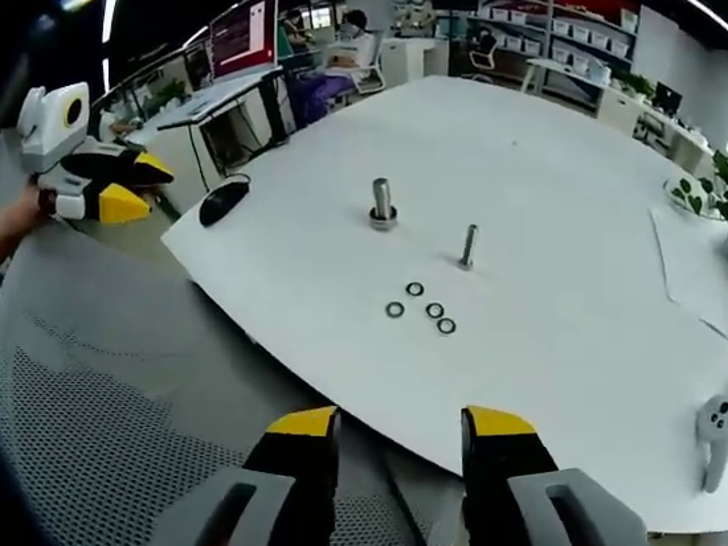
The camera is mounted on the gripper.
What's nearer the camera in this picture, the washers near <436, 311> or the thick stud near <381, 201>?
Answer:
washers
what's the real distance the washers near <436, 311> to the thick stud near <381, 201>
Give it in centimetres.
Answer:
14.6
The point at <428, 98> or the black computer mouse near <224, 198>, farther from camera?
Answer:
point at <428, 98>
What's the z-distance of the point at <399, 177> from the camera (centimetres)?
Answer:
43.4
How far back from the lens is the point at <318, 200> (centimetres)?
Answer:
42.2
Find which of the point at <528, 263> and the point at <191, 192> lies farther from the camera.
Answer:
point at <191, 192>
